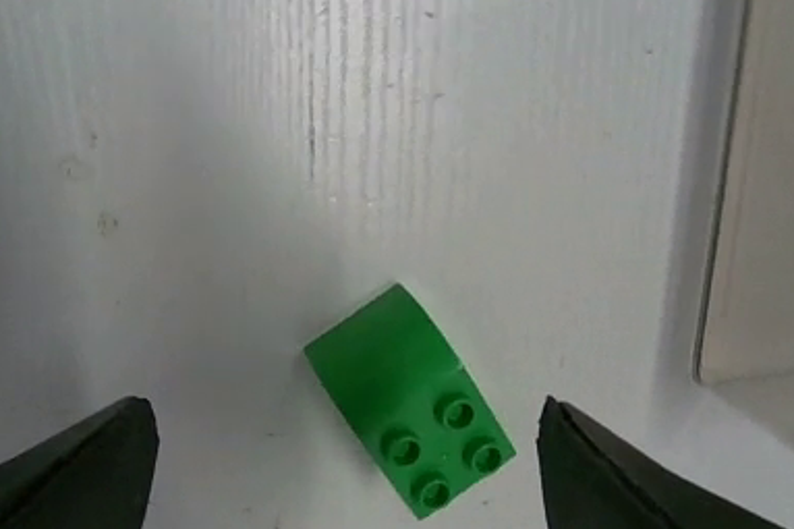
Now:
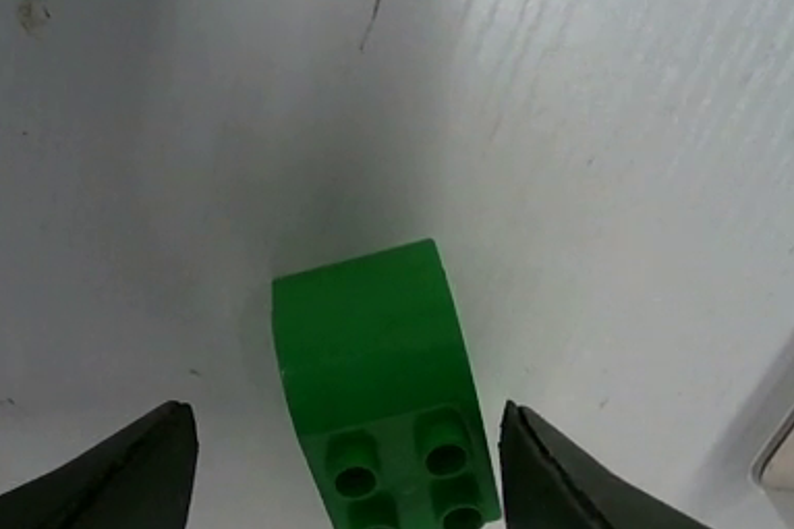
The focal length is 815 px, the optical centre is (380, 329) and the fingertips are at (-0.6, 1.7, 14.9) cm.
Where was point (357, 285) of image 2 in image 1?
[361, 327]
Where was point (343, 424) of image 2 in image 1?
[385, 413]
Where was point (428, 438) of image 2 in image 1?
[444, 405]
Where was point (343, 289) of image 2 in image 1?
[352, 333]
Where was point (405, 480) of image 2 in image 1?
[438, 442]
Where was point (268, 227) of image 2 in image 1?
[289, 312]
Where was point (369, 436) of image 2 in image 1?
[406, 426]
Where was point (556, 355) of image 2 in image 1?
[515, 339]
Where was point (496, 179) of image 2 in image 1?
[425, 229]
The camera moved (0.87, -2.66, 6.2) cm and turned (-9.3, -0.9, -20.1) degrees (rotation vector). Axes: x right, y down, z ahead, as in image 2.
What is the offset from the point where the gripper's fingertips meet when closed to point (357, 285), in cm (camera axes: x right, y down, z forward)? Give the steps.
In image 1: (361, 327)
Lens distortion: small
With the camera's turn undone = (361, 327) rotated by (9.3, 0.9, 20.1) degrees = (398, 192)
Shift in y = 192 - 285 = -93 px
Pixels from centre = 192 - 329 = -137 px
Depth = (focal length * move down - pixels from centre * move ahead) / shift = (815 * (-2.66) - (-137) * 6.2) / (-93) = (-2167.9 - (-849.4)) / (-93) = -1318.5 / (-93) = 14.2 cm
Right of the camera = (x - centre x) * depth / focal length = (357 - 380) * 14.2 / 815 = -0.4 cm
Down from the camera = (y - centre y) * depth / focal length = (285 - 329) * 14.2 / 815 = -0.8 cm
From the fingertips = (right, down, depth) - fingertips = (-0.4, -0.8, 14.2) - (-0.6, 1.7, 14.9) = (0.2, -2.5, -0.7) cm
Between the fingers? no
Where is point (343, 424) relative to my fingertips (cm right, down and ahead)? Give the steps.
In image 1: (385, 413)
Lens distortion: small
With the camera's turn undone = (385, 413) rotated by (9.3, 0.9, 20.1) degrees = (391, 282)
Shift in y = 282 - 424 = -142 px
Pixels from centre = 282 - 329 = -47 px
Depth = (focal length * move down - pixels from centre * move ahead) / shift = (815 * (-2.66) - (-47) * 6.2) / (-142) = (-2167.9 - (-291.4)) / (-142) = -1876.5 / (-142) = 13.2 cm
Right of the camera = (x - centre x) * depth / focal length = (343 - 380) * 13.2 / 815 = -0.6 cm
Down from the camera = (y - centre y) * depth / focal length = (424 - 329) * 13.2 / 815 = 1.5 cm
From the fingertips = (right, down, depth) - fingertips = (-0.6, 1.5, 13.2) - (-0.6, 1.7, 14.9) = (0.0, -0.2, -1.7) cm
Between the fingers? maybe
